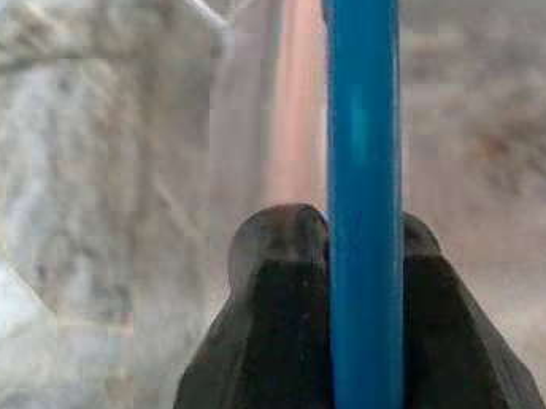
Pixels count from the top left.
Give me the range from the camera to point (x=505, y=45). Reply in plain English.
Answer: The camera is 1117 millimetres from point (x=505, y=45).
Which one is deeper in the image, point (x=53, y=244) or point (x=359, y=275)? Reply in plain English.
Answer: It's point (x=53, y=244).
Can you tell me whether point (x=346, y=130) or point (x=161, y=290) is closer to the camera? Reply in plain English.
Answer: Point (x=346, y=130), I think.
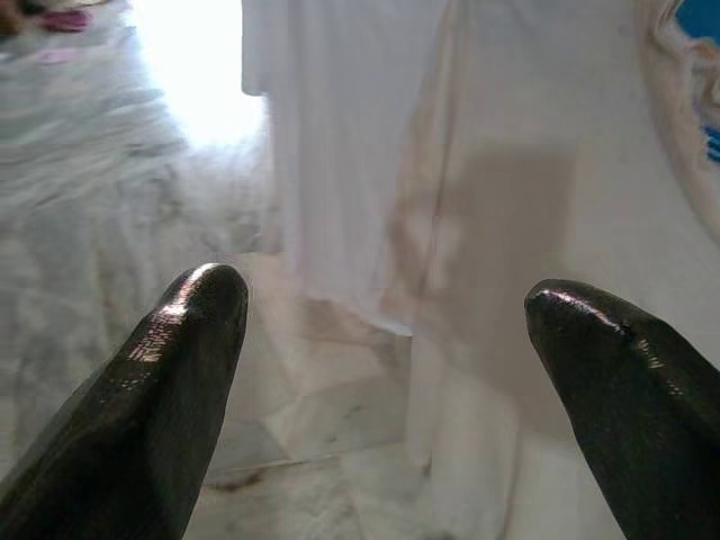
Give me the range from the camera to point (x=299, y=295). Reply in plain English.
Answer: The camera is 1002 millimetres from point (x=299, y=295).
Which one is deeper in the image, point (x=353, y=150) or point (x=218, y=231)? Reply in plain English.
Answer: It's point (x=218, y=231).
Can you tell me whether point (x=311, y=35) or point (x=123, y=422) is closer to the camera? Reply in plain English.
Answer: Point (x=123, y=422), I think.
